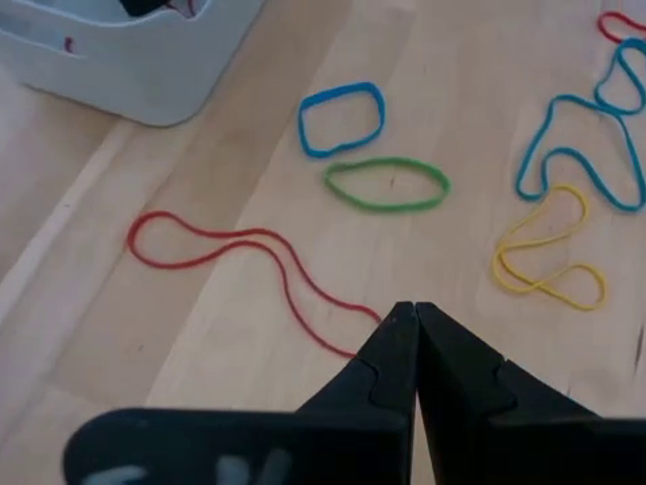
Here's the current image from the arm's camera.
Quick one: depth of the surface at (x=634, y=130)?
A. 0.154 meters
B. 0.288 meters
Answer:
B
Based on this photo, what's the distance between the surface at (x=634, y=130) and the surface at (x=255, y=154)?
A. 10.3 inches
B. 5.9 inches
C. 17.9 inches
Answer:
A
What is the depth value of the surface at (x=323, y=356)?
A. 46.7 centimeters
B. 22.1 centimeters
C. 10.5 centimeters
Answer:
B
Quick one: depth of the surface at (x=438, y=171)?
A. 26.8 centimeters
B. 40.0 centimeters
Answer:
A
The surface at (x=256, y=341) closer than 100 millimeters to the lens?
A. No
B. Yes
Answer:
A
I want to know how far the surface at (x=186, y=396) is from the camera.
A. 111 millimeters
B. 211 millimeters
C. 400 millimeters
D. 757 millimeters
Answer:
B
